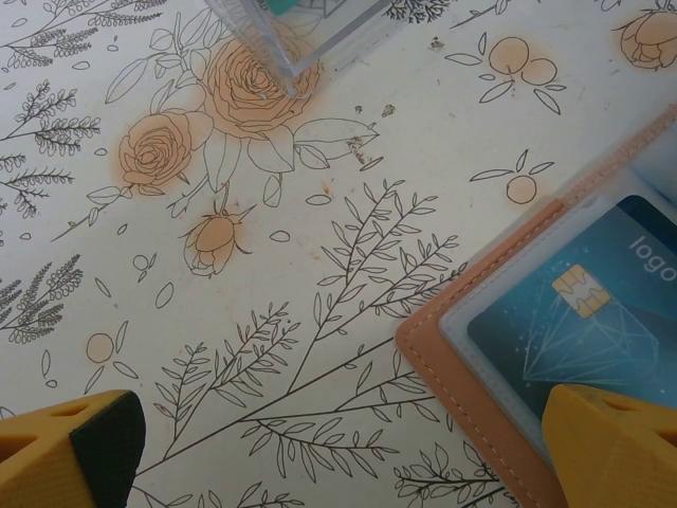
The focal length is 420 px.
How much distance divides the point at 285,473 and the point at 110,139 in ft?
0.397

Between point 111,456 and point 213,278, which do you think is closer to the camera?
point 111,456

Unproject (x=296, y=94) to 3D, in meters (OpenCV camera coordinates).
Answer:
(-0.012, -0.051, 0.133)

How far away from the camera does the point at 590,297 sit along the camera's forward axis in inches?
3.92

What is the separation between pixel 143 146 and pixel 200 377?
0.078 m

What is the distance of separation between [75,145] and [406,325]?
0.127 m

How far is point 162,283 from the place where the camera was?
5.03 inches

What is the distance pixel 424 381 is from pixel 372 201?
52 millimetres

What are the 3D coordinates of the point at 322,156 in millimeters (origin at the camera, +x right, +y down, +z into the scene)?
(-4, -30, 127)

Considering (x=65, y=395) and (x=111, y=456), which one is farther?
(x=65, y=395)

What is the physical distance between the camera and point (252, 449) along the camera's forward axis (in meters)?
0.113

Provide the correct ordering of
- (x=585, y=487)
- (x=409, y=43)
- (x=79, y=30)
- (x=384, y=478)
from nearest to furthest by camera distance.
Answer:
(x=585, y=487)
(x=384, y=478)
(x=409, y=43)
(x=79, y=30)

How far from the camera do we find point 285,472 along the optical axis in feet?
0.363

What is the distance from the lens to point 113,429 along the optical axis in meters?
0.084

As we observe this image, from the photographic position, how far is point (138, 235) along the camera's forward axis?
0.133 m

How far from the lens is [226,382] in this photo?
0.118 meters

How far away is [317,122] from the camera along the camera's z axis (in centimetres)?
13.0

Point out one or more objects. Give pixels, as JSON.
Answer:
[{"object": "clear box", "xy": [308, 32]}]
